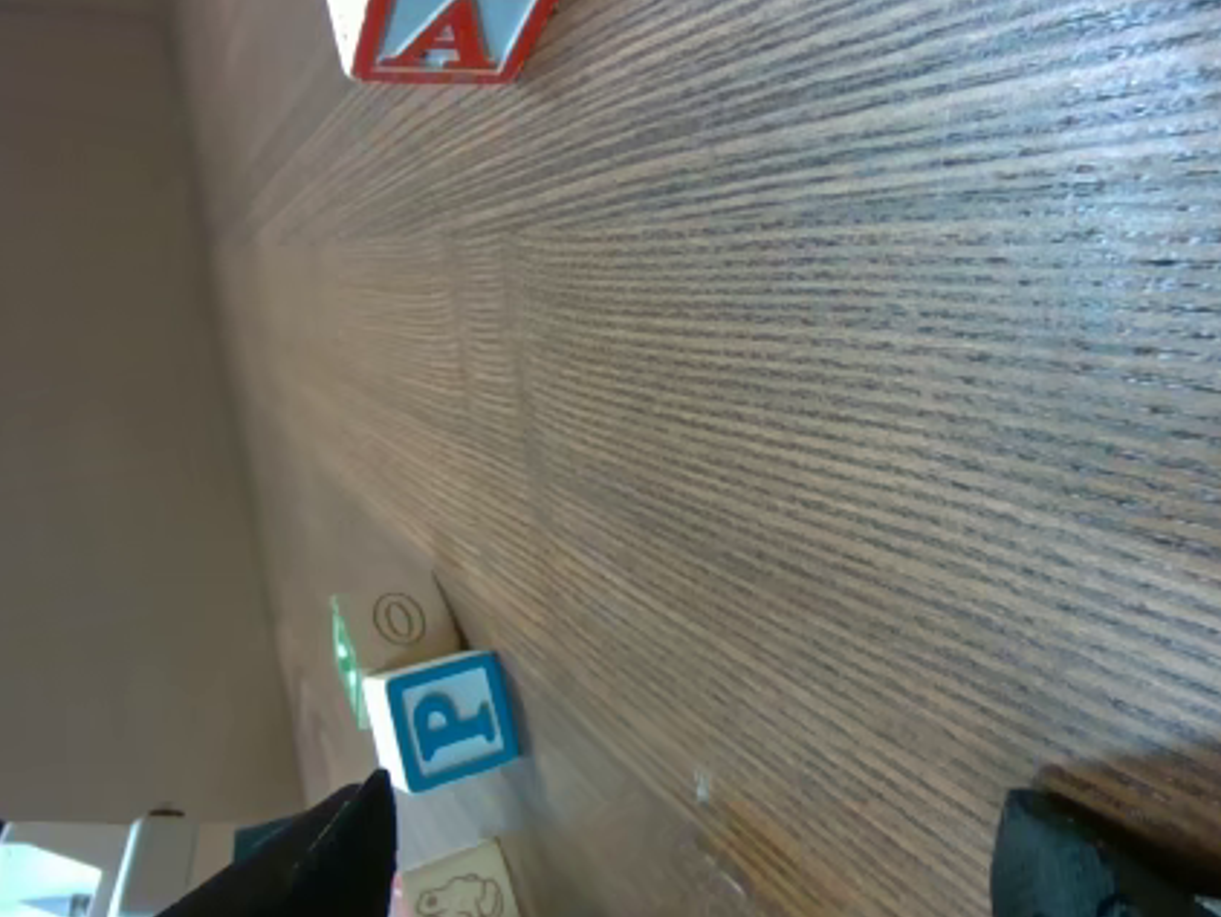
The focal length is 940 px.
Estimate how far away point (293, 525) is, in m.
0.538
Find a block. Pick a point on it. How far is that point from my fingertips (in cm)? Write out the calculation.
Where the fingertips would meet: at (697, 832), depth ≈ 9.5 cm
Block: at (435, 27), depth ≈ 14.6 cm
Forward = object depth − fingertip depth = 14.6 − 9.5 = 5.1 cm
Right of the fingertips ≈ -4.1 cm
Down from the fingertips ≈ -10.7 cm
Distance = √(forward² + right² + down²) = √(5.1² + (-4.1)² + (-10.7)²) = 12.5 cm
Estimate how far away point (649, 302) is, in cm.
13.9
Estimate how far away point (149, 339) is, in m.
0.677
